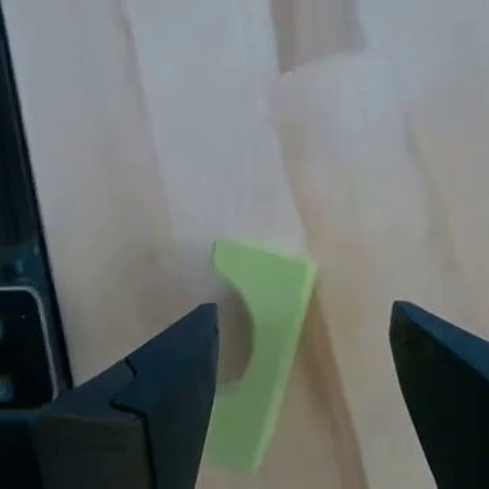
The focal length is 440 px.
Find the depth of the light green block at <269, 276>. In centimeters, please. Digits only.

12.3

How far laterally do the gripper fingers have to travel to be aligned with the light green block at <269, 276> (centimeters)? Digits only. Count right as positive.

-1.0

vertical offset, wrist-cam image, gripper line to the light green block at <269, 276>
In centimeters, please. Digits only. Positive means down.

-0.4

